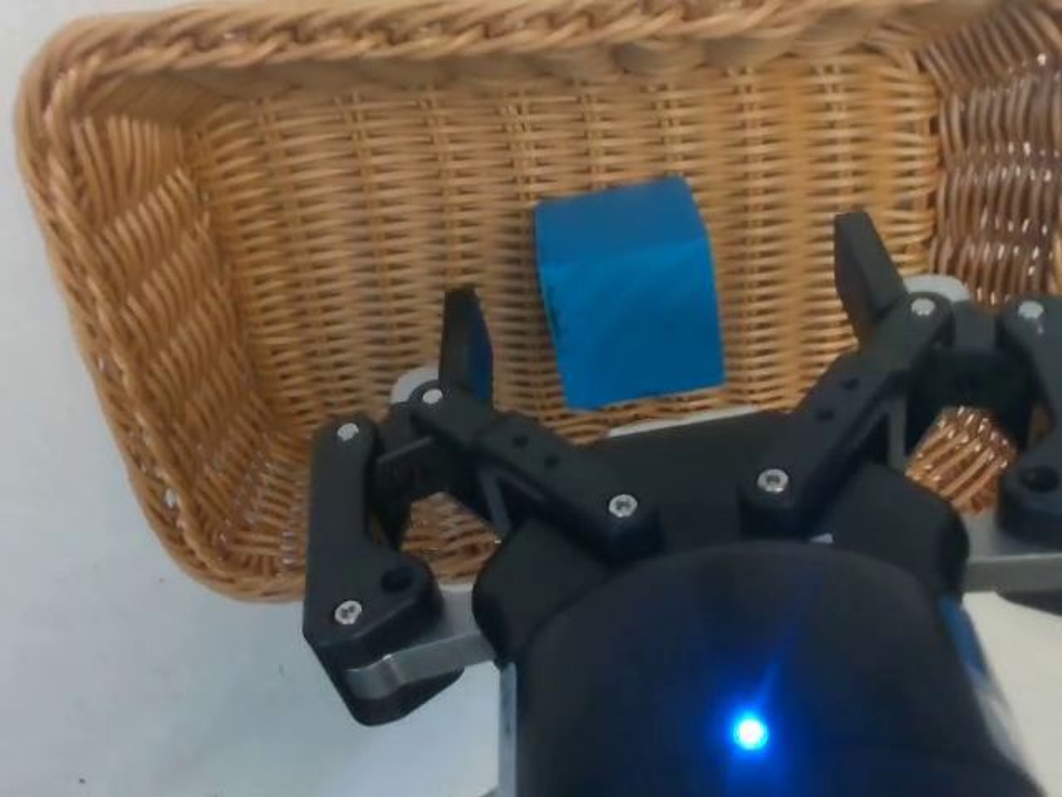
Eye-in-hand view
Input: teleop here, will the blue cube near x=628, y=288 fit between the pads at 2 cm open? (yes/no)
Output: no
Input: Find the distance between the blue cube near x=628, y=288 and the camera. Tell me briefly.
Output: Roughly 28.4 cm from the viewpoint.
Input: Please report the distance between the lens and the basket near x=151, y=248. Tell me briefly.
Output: Somewhere near 30.7 cm.
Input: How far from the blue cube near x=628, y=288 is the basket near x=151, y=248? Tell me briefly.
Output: Looks like 14.4 cm.
